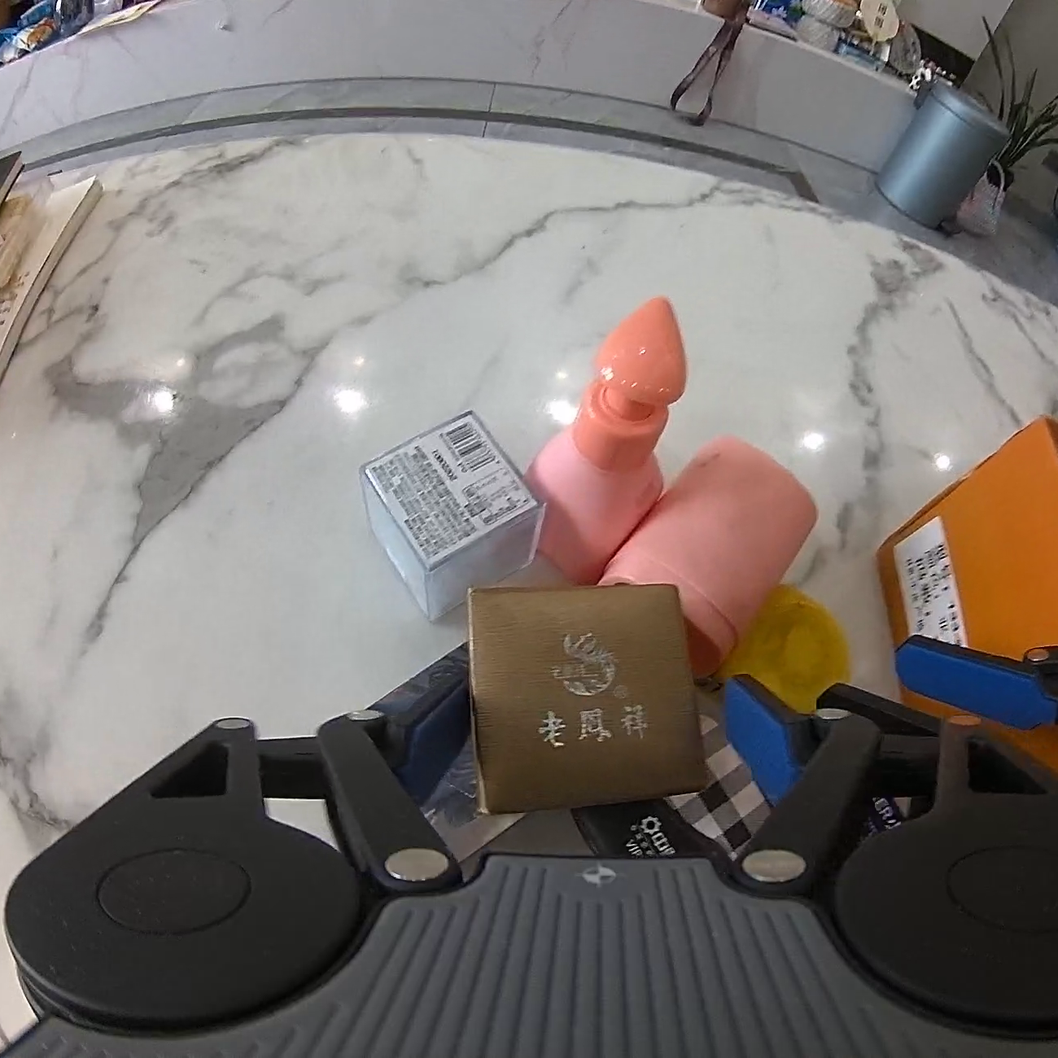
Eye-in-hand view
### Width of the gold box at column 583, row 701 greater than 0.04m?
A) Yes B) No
A

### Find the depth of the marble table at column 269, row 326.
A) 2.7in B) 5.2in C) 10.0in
C

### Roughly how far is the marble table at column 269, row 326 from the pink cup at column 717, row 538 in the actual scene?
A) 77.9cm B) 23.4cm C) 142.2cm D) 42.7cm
B

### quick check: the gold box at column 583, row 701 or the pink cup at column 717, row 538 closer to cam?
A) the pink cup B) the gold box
B

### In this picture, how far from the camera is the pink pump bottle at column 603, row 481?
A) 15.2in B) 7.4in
B

